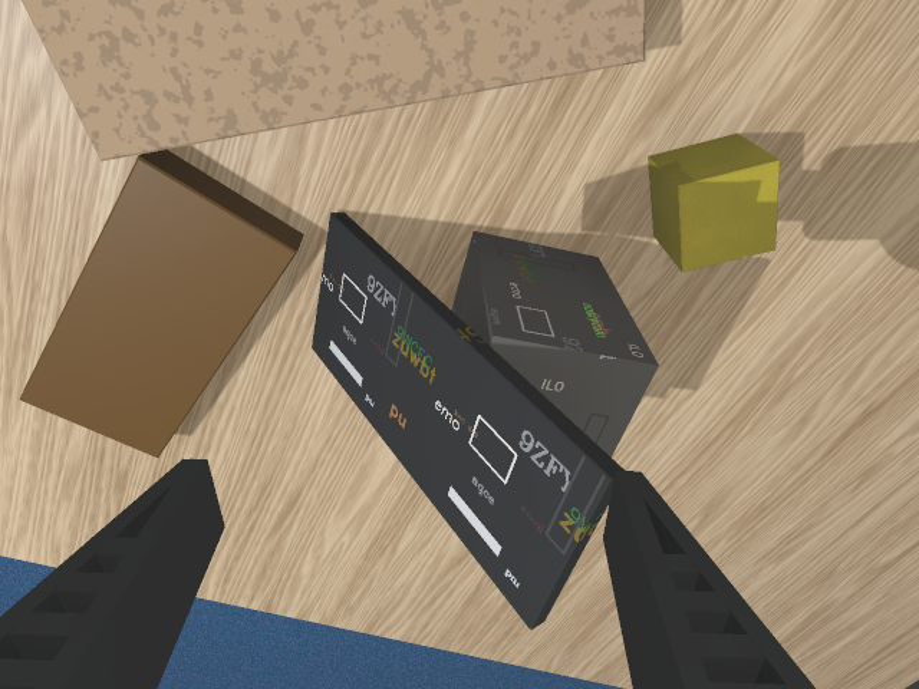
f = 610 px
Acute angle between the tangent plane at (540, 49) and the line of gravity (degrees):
90
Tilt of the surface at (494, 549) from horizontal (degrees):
57
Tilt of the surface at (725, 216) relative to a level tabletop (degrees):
0
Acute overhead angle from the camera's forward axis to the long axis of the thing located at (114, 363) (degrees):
42
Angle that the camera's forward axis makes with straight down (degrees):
34
